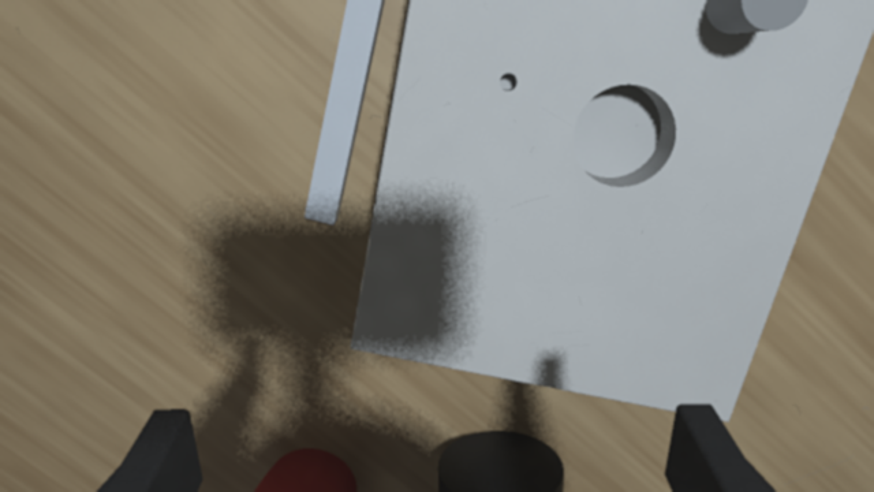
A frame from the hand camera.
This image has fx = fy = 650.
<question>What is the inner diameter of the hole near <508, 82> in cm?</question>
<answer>About 0.5 cm</answer>
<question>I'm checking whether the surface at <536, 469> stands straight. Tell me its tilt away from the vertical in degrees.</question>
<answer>About 0 degrees</answer>
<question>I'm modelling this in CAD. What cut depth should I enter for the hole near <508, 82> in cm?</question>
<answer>About 0.8 cm</answer>
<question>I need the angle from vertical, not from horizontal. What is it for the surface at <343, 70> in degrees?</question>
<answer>About 90 degrees</answer>
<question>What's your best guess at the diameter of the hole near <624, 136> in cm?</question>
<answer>About 3.1 cm</answer>
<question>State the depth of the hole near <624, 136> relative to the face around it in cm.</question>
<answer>About 1.6 cm</answer>
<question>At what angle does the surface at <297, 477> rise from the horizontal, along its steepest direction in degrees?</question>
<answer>About 86 degrees</answer>
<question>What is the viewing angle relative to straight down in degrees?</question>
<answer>About 17 degrees</answer>
